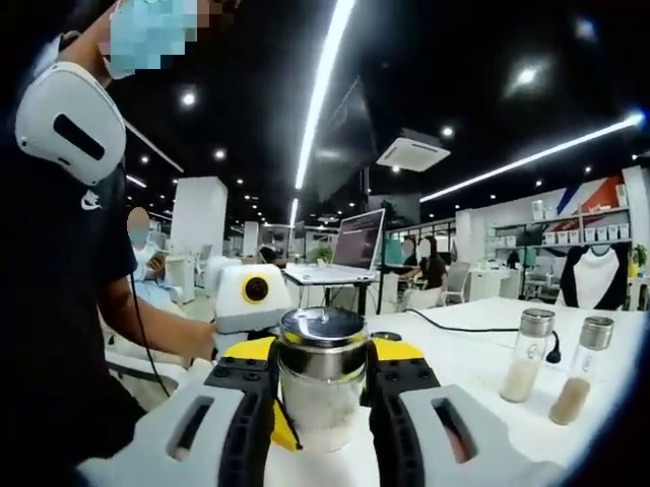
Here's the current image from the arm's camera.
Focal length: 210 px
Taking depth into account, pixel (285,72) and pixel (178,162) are 3.3 metres apart.
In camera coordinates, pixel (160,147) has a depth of 2.9 metres.
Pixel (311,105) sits 2.0 metres from the camera.
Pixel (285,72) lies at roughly 1.7 metres from the camera.
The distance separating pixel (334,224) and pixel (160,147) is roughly 4.4 metres.
